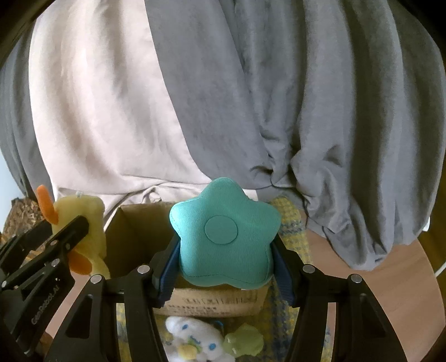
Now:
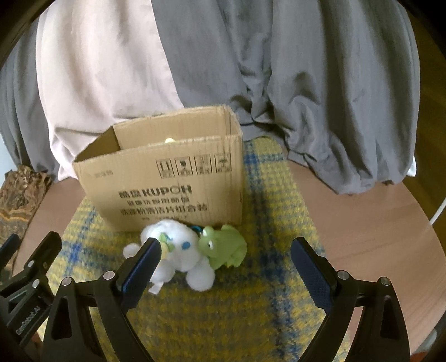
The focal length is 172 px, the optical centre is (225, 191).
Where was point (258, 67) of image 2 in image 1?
[281, 130]
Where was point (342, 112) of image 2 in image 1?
[366, 180]
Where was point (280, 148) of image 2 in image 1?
[299, 213]
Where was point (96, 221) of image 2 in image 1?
hidden
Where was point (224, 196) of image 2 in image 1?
[247, 308]
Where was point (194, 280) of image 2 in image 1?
out of view
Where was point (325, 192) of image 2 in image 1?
[339, 268]
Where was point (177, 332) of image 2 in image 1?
out of view
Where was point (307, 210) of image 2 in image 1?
hidden
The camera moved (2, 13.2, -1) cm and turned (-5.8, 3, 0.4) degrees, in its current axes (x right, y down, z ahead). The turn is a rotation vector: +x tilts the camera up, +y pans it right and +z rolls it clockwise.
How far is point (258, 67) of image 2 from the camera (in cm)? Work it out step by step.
In image 1: (281, 130)
Lens distortion: too large to triangulate
Depth ≈ 32.2 cm
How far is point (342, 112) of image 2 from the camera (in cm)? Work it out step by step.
In image 1: (366, 180)
Lens distortion: too large to triangulate
Depth ≈ 30.8 cm
